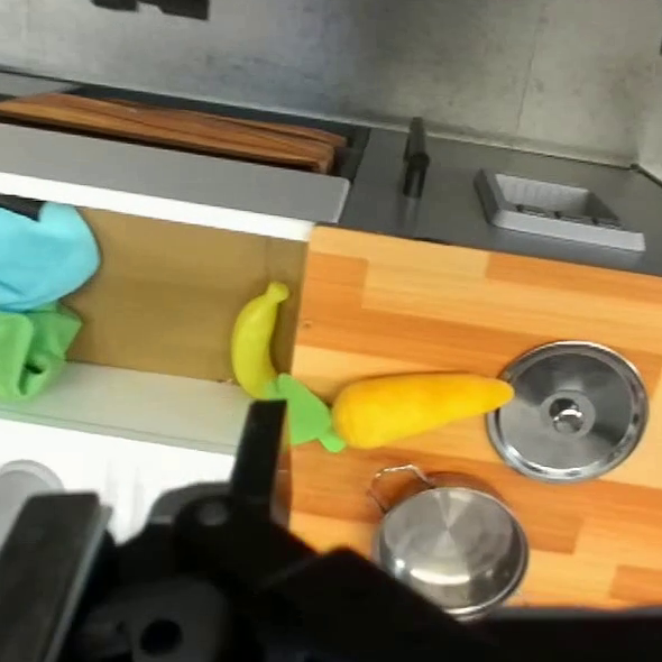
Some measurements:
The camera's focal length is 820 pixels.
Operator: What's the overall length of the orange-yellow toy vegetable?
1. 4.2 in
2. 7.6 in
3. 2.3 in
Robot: 1
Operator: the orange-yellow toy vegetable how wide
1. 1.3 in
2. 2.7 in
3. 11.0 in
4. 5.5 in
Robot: 1
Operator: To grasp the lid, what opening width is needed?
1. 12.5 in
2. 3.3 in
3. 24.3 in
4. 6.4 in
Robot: 2
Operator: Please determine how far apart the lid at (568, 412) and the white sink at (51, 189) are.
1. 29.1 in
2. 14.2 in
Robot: 2
